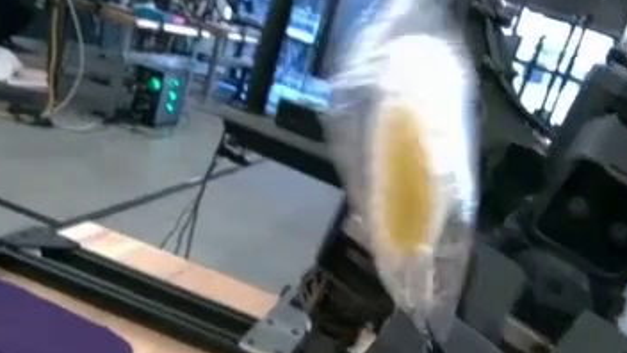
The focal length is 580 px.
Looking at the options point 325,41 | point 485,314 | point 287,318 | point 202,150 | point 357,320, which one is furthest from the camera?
point 202,150

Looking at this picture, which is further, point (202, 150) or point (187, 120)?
point (187, 120)

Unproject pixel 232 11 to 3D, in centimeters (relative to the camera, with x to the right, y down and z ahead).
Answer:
(-69.4, -143.8, 530.1)

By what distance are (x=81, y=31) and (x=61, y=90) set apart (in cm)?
48.2

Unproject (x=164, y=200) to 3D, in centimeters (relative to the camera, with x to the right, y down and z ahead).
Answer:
(-87.4, 15.0, 352.5)

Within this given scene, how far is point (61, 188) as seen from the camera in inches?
128.04

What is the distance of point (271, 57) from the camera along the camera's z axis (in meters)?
1.174

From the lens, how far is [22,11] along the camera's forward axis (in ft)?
15.105

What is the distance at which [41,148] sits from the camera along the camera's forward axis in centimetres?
378.9

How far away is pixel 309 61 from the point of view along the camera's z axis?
3.381 ft

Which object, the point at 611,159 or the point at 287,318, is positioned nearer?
the point at 611,159

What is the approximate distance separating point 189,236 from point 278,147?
2.102m

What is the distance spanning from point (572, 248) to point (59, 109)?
4.858 m

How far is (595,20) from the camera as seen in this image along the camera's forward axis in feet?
14.740

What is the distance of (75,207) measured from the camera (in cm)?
305.9

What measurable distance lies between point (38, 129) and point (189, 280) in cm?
388.6

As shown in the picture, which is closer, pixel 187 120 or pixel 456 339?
pixel 456 339

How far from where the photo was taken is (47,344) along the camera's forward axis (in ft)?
1.731

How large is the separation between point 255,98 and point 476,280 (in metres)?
1.030

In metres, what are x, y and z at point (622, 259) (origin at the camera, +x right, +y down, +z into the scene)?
(0.125, 0.033, 0.220)

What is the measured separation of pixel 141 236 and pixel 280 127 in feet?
6.689

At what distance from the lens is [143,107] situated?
4.997 m

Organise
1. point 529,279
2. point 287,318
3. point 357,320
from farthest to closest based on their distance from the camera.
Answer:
1. point 287,318
2. point 357,320
3. point 529,279
